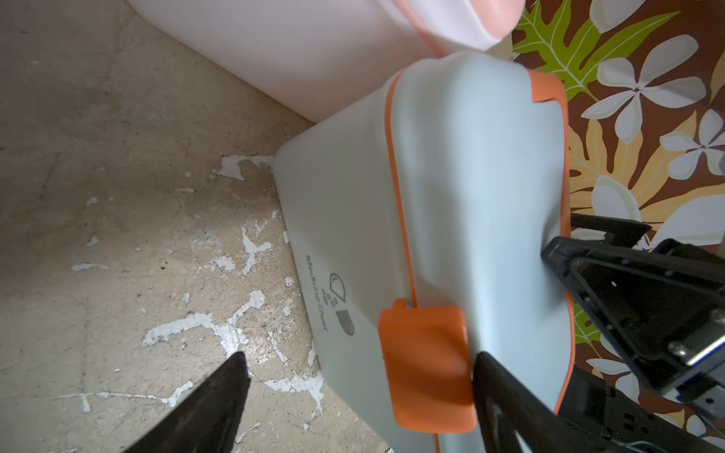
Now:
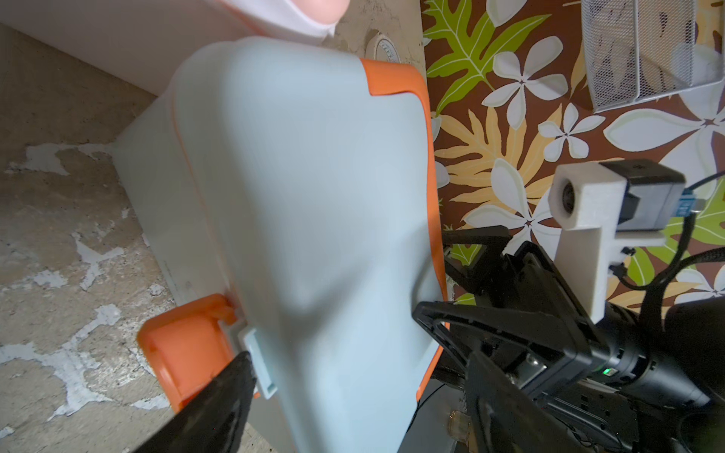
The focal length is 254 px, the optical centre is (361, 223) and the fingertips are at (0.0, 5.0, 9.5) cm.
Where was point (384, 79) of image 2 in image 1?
[540, 87]
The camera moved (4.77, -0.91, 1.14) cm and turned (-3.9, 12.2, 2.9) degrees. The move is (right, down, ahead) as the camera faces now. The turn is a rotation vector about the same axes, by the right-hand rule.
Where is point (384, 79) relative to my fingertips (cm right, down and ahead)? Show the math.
In image 1: (540, 87)
Lens distortion: small
Without the rotation = (540, 87) rotated by (3.9, -12.2, -2.9) degrees = (467, 74)
Disparity in x = 467 − 384 = 83 px
Pixels from centre = 467 − 361 = 106 px
Depth = (focal length × move right − pixels from centre × move ahead) ÷ disparity = (254 × 4.77 − 106 × 1.14) ÷ 83 = (1211.58 − 120.84) ÷ 83 = 1090.74 ÷ 83 = 13.1 cm
Right of the camera ≈ 1.2 cm
Down from the camera ≈ -7.0 cm
From the fingertips = (right, down, depth) − fingertips = (1.2, -7.0, 13.1) − (0.0, 5.0, 9.5) = (1.2, -12.0, 3.6) cm
Between the fingers? no
